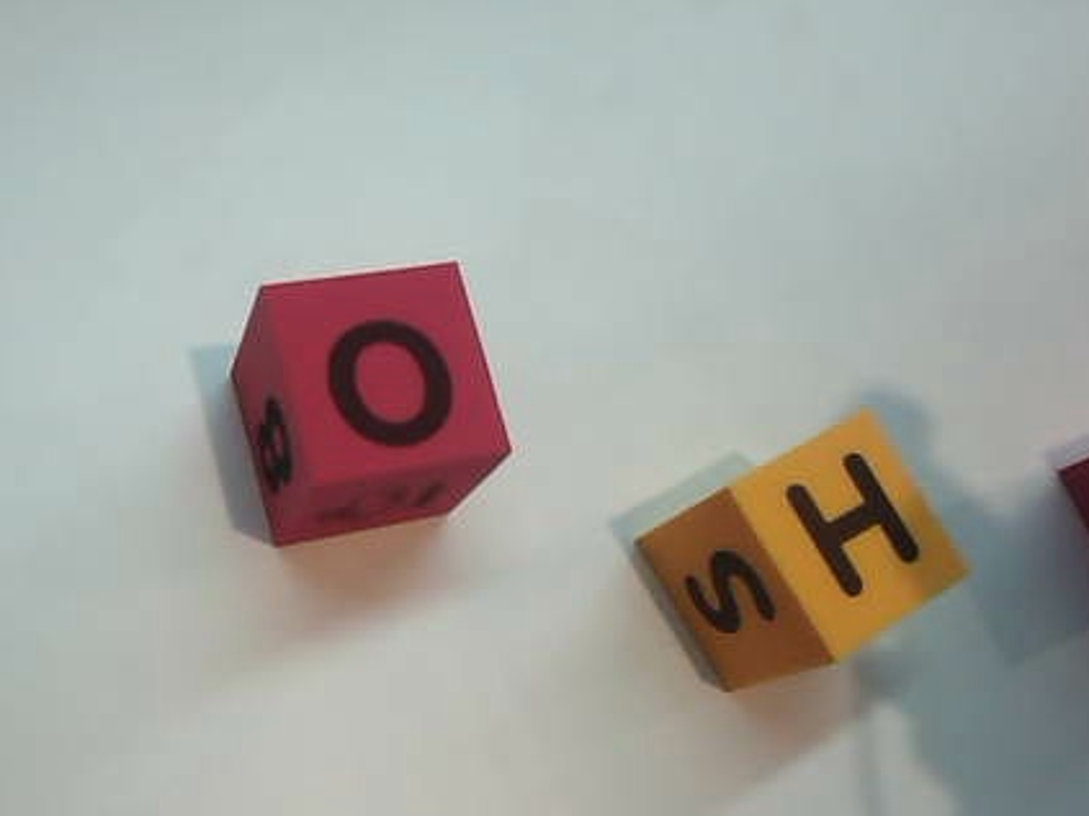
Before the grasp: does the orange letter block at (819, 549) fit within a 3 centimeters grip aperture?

No.

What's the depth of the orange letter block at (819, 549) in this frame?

Looks like 0.290 meters.

